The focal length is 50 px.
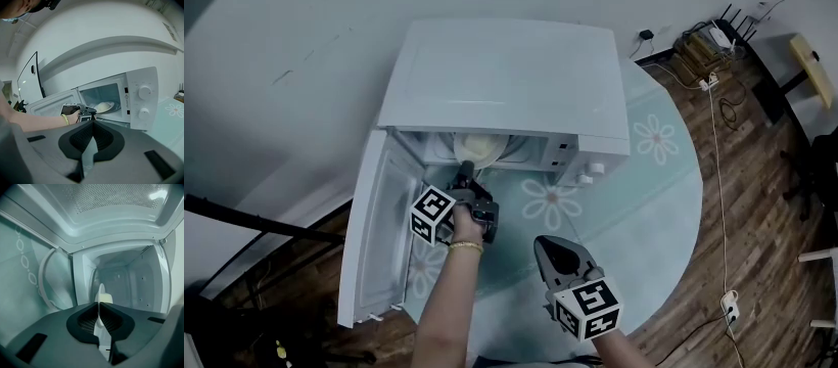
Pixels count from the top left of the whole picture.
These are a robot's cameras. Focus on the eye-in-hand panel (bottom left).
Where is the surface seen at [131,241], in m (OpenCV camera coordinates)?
(0.082, -0.075, 0.085)

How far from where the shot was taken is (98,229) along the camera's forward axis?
0.231 ft

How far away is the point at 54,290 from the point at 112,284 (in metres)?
0.301

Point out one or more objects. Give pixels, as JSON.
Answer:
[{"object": "dish", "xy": [100, 292]}]

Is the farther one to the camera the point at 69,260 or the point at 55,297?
the point at 69,260

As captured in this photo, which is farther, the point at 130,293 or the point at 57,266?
the point at 130,293

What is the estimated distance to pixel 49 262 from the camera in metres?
0.089

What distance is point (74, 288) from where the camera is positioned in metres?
0.150

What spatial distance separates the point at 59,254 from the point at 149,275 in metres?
0.265

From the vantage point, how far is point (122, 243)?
0.094 metres

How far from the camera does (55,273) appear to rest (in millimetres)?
102

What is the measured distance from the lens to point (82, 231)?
7.4 centimetres

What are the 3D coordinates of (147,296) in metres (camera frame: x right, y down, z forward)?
(0.207, 0.081, 0.138)

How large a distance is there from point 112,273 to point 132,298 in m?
0.198

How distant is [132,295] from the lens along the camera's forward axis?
0.830 feet

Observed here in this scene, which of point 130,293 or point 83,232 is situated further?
point 130,293

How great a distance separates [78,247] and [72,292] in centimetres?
11.2

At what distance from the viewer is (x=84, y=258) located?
0.131 meters
